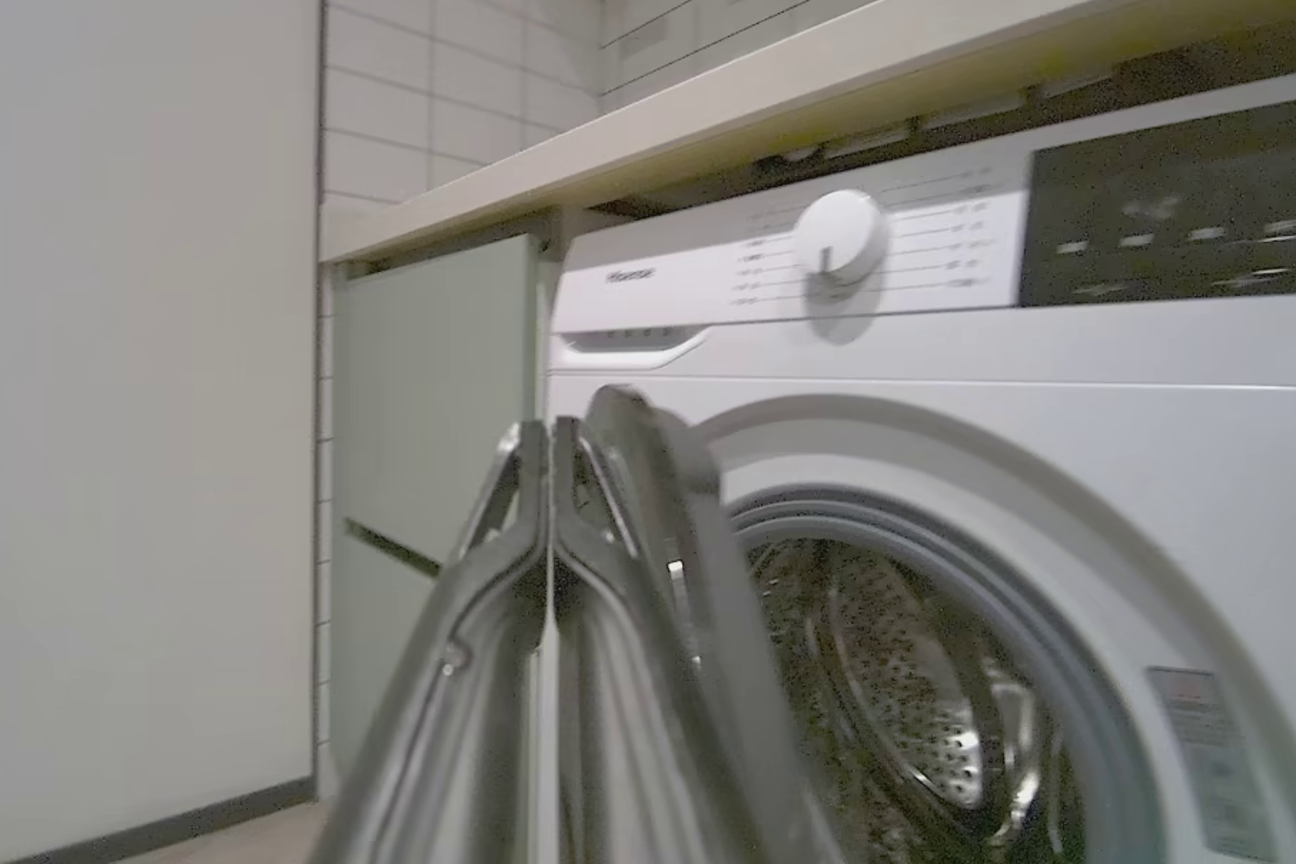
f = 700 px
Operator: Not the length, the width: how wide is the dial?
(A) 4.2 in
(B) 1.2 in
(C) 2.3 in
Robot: C
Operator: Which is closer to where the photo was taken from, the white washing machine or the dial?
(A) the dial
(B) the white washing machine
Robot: B
